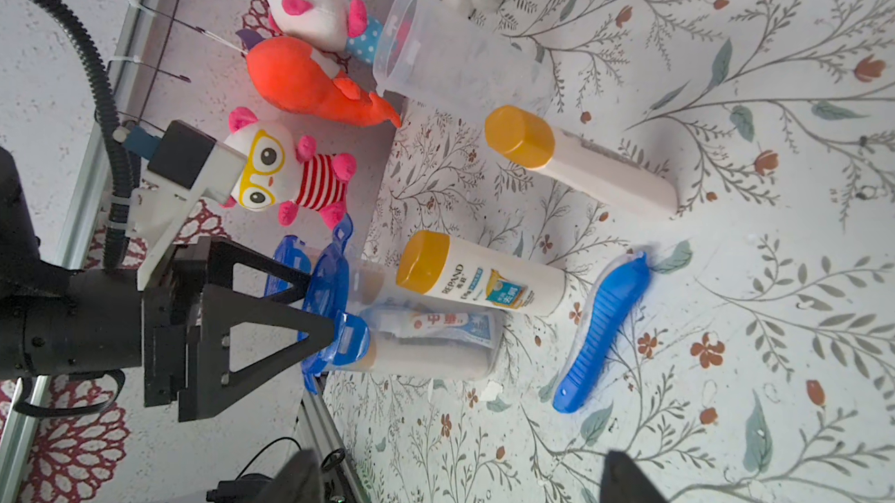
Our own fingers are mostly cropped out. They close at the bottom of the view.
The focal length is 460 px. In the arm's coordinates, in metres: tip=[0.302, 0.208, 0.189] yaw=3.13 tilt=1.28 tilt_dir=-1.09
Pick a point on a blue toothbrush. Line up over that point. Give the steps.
Blue toothbrush: at (624, 280)
Where the gripper would land: (855, 501)
Gap right in the picture ≈ -0.070 m
Gap up in the picture ≈ 0.107 m
Picture right, in the arm's axes = (cos(yaw), sin(yaw)) = (cos(3.13), sin(3.13)) = (-1.000, 0.012)
Picture up, in the arm's axes = (-sin(yaw), cos(yaw)) = (-0.012, -1.000)
Move = gap right * picture right + gap up * picture up = -0.070 * (-1.000, 0.012) + 0.107 * (-0.012, -1.000) = (0.069, -0.108) m
Target = tip + move = (0.302, 0.208) + (0.069, -0.108) = (0.371, 0.100) m
Distance to move = sqrt(0.069^2 + (-0.108)^2) = 0.128 m
Lined up already (within 0.02 m)? 0.128 >= 0.02, so no
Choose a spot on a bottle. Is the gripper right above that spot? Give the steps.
Bottle: at (528, 142)
Where the gripper would land: (855, 501)
Gap right in the picture ≈ -0.036 m
Gap up in the picture ≈ 0.135 m
Picture right, in the arm's axes = (cos(yaw), sin(yaw)) = (cos(3.13), sin(3.13)) = (-1.000, 0.012)
Picture up, in the arm's axes = (-sin(yaw), cos(yaw)) = (-0.012, -1.000)
Move = gap right * picture right + gap up * picture up = -0.036 * (-1.000, 0.012) + 0.135 * (-0.012, -1.000) = (0.034, -0.135) m
Target = tip + move = (0.302, 0.208) + (0.034, -0.135) = (0.336, 0.073) m
Distance to move = sqrt(0.034^2 + (-0.135)^2) = 0.139 m
Lined up (within 0.02 m)? 0.139 >= 0.02, so no
